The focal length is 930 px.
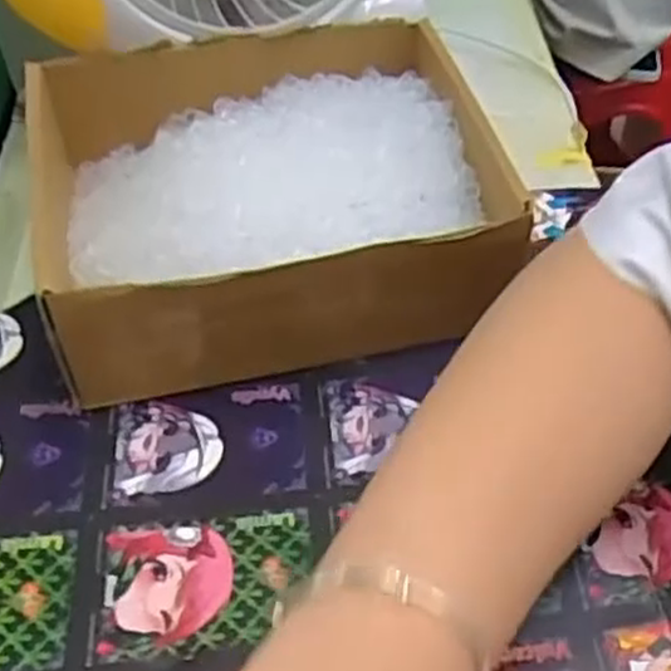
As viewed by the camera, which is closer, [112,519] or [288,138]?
[112,519]

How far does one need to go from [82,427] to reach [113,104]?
0.580ft

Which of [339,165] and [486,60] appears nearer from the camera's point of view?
[339,165]

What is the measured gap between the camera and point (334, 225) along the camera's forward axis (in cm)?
41.9

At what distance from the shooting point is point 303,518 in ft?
1.224

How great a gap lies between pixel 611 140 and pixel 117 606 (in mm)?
1256

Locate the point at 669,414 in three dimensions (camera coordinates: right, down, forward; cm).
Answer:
(11.4, 2.7, 31.0)

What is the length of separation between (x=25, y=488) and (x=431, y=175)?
0.737 ft

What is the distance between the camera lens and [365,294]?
0.402m

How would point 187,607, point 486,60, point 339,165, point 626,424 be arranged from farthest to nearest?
point 486,60 > point 339,165 > point 187,607 > point 626,424

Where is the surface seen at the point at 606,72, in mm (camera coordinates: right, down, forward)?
(310, -301, 1059)

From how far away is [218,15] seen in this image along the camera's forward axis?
537 mm

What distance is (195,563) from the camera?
361mm

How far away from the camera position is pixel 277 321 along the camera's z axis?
40.4cm

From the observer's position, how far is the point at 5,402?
1.353 ft

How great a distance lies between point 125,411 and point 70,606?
9.1cm

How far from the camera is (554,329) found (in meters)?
0.301

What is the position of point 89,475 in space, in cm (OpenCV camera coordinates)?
(-10.2, 5.9, 39.1)

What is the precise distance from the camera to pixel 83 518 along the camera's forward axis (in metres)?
0.377

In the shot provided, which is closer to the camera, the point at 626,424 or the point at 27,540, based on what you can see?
the point at 626,424

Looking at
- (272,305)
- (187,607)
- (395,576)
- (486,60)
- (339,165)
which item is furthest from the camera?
(486,60)

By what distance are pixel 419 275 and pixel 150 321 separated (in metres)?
0.115

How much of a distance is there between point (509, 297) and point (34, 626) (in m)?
0.212
